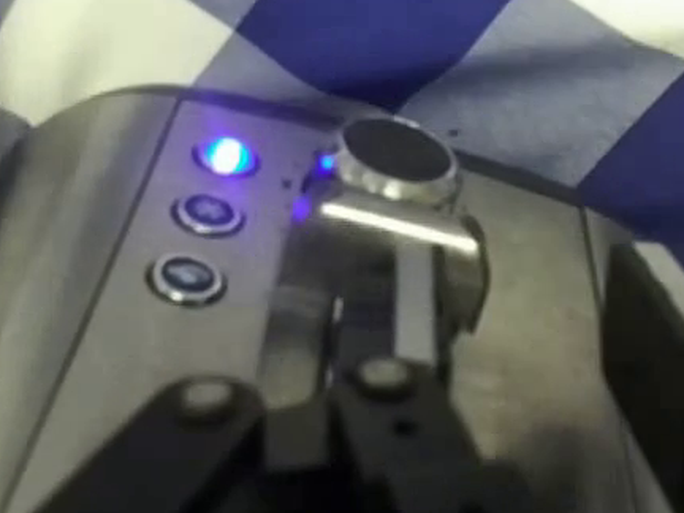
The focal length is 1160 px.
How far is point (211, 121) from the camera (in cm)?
21.8
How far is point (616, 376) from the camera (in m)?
0.172
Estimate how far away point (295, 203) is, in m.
0.194
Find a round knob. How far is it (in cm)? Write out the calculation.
Pixel: (393, 159)
Opposite edges: (337, 149), (458, 170)
Size in pixels = √((458 - 337)² + (170 - 149)²) = 123 px
Actual size ≈ 2.0 cm
Depth = focal length · actual size / size in pixels = 1160 · 2.0 / 123 = 18.9 cm
